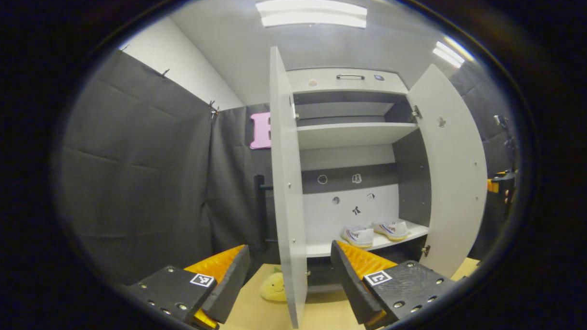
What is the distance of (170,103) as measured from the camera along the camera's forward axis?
776mm

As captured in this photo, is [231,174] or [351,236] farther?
[231,174]

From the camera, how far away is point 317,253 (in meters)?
0.45

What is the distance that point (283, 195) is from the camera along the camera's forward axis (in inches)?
7.66

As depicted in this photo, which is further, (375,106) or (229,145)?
(229,145)

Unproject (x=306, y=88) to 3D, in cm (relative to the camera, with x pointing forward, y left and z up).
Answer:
(55.4, -5.6, 35.4)

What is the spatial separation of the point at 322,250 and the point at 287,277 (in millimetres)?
364

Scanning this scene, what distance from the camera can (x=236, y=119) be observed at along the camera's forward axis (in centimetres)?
129.1

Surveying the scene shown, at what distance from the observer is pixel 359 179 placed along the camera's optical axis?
0.75m

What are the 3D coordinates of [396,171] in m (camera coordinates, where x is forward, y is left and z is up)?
(0.726, -0.577, -0.035)

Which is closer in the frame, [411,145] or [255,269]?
[411,145]

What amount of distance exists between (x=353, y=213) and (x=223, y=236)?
3.188 ft

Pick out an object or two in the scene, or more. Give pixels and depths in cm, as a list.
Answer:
- shoe cabinet [351,133]: 59.5 cm

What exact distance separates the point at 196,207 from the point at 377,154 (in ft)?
4.19

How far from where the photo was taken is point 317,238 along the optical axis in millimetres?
630

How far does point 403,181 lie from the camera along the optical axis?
0.65 metres

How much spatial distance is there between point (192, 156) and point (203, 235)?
2.309ft

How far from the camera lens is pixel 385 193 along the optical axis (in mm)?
718
